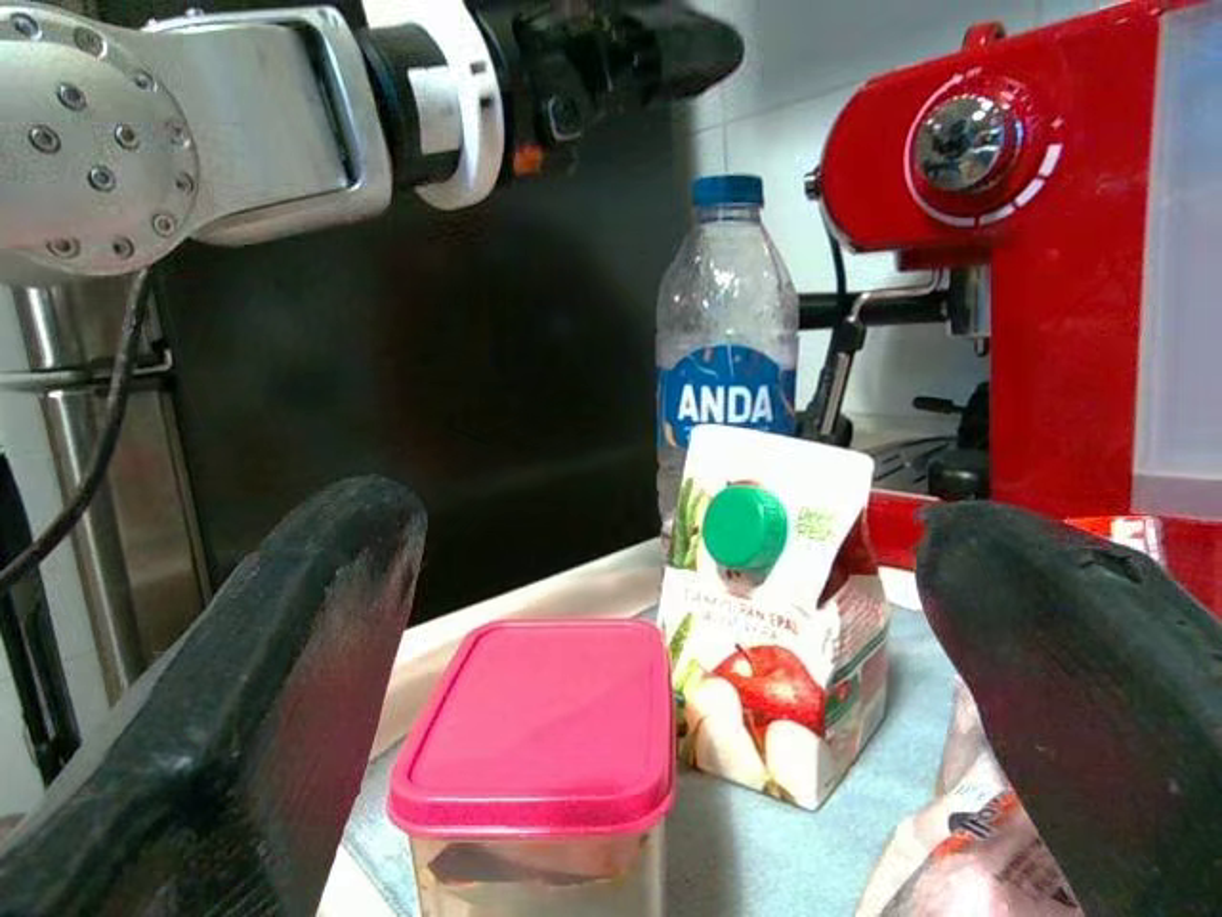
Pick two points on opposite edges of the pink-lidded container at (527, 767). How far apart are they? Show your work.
True size ≈ 6.7 cm
Edges: (392, 767), (674, 767)
Size in pixels = 674 - 392 = 282 px
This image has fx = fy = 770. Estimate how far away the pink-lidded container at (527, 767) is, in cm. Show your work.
Distance from the camera = focal length * true size / size in pixels = 770 * 6.7 / 282 = 18.3 cm
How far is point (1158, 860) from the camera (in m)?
0.063
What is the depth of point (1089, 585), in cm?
7.1
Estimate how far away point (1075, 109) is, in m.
0.343
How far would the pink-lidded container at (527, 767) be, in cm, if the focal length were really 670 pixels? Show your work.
Distance from the camera = focal length * true size / size in pixels = 670 * 6.7 / 282 = 15.9 cm
